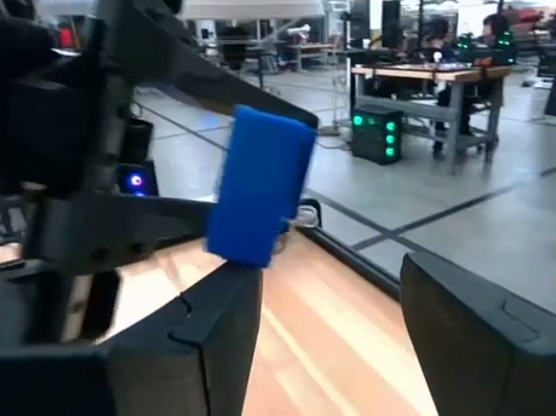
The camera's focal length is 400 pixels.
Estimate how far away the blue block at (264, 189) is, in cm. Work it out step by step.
True span ≈ 2.0 cm
Opposite edges: (220, 179), (299, 198)
Span in the image = √((299 − 220)² + (198 − 179)²) = 81 px
Depth = focal length × true span ÷ span in the image = 400 × 2.0 ÷ 81 = 9.9 cm
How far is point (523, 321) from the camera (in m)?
0.065
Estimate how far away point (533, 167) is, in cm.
342.4
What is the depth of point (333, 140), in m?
4.556
